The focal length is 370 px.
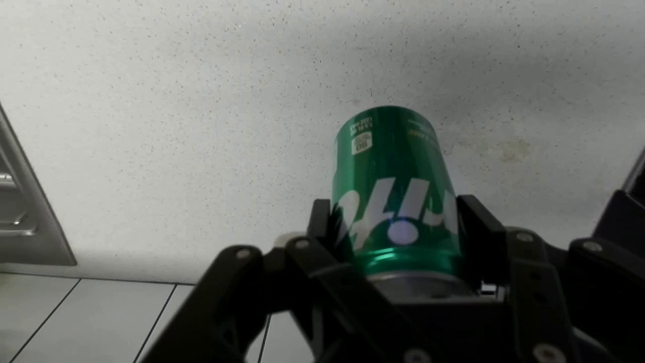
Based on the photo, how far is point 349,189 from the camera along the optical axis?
0.151 m

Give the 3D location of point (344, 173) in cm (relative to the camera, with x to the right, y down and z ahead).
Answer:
(0.9, -0.4, 16.2)

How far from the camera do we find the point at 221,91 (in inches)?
19.96

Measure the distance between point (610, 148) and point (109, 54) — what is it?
683 mm

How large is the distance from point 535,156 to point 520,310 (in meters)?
0.501

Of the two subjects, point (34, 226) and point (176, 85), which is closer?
point (176, 85)

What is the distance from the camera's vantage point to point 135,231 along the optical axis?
667 millimetres

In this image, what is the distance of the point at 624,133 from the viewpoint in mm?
483

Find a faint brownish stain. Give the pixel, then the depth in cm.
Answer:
(514, 149), 51.3 cm

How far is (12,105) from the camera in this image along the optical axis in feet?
1.812

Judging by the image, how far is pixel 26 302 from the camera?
0.700 metres

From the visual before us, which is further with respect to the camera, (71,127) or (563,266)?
(71,127)

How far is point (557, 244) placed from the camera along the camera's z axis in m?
0.594

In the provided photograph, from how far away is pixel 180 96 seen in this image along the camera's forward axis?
51.6 cm

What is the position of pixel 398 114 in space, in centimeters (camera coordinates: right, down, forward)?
(3.5, -3.2, 17.7)

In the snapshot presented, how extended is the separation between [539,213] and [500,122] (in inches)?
6.89

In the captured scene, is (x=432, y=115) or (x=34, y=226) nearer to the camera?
(x=432, y=115)

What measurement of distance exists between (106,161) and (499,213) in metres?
0.624
